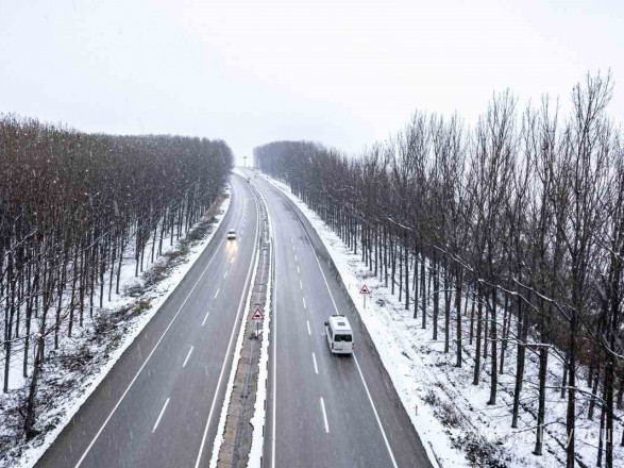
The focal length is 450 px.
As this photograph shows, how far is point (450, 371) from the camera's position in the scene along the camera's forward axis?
92.9 ft

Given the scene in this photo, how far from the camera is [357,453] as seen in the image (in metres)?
19.4

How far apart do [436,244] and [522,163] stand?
32.1 ft

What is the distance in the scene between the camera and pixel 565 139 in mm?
19764

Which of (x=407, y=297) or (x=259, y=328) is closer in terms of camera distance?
(x=259, y=328)

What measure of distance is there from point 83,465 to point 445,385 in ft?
62.3

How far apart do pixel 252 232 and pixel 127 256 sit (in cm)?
2237

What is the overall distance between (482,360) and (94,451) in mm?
23340

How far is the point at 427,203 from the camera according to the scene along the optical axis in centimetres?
3459

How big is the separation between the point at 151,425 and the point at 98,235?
2369cm

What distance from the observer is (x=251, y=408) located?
22.2 m

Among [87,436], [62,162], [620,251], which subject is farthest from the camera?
[62,162]

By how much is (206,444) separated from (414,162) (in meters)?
25.8

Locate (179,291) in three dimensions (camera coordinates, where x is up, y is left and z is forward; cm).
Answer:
(-533, 1226, 4035)

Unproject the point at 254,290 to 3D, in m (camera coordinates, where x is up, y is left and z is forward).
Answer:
(-5.34, 5.48, 41.91)

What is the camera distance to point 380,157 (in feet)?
224

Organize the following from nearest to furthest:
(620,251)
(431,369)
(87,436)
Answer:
(620,251)
(87,436)
(431,369)

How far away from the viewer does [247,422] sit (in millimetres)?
21028

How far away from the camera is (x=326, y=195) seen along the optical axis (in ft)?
259

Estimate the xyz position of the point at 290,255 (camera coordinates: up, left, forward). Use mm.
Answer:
(-2777, 2851, 57252)

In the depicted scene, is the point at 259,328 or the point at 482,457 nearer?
the point at 482,457

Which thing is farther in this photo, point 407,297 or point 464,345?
point 407,297

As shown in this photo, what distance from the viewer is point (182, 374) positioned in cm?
2533
